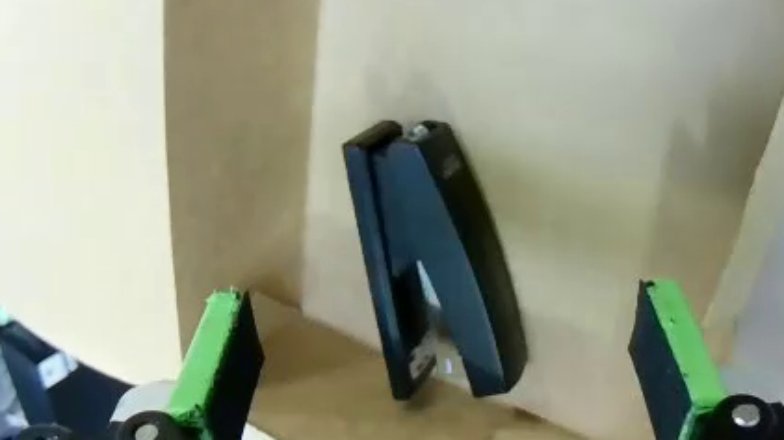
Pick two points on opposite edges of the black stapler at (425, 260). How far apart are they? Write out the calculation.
Physical size ≈ 5.4 cm
Endpoints: (367, 273), (500, 245)
Size in the image = √((500 - 367)² + (273 - 245)²) = 136 px
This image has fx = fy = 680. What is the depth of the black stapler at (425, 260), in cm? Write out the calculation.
Depth = focal length × physical size / size in the image = 680 × 5.4 / 136 = 27.0 cm
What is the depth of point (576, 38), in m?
0.231
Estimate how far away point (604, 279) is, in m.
0.252
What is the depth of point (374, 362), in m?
0.312
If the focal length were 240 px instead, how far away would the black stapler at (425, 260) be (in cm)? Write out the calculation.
Depth = focal length × physical size / size in the image = 240 × 5.4 / 136 = 9.5 cm
